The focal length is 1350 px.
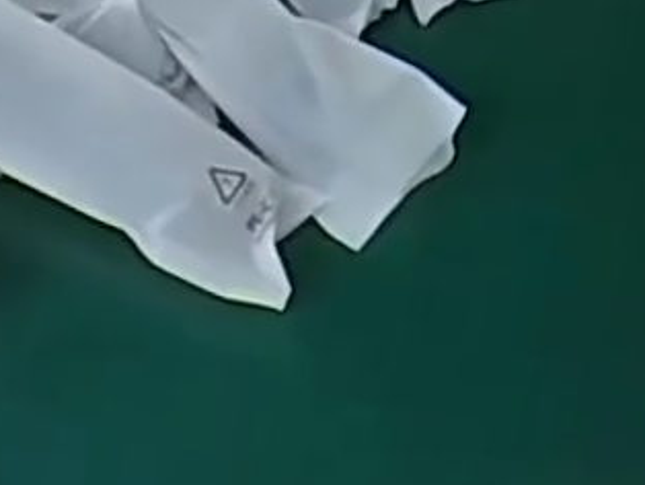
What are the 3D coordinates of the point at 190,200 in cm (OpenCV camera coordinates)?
(-3.8, -1.2, 38.5)

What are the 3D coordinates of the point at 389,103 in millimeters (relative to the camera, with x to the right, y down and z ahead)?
(20, -41, 404)

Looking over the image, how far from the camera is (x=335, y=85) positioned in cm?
40.0

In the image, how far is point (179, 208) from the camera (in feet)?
1.256

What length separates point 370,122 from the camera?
0.405m

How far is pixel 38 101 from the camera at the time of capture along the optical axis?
15.24 inches

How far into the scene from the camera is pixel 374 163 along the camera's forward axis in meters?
0.406

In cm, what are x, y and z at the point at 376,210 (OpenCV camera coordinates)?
(1.6, -1.0, 40.7)

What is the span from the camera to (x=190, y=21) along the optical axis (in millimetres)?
419

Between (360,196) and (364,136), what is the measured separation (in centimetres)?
1.8

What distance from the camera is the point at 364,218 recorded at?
1.338ft

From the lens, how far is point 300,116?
40.6 cm

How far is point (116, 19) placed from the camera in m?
0.413

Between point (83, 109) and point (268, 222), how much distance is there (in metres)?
0.061

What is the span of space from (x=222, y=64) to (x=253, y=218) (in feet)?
0.179

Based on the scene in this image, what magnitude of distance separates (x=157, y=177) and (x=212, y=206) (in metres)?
0.018
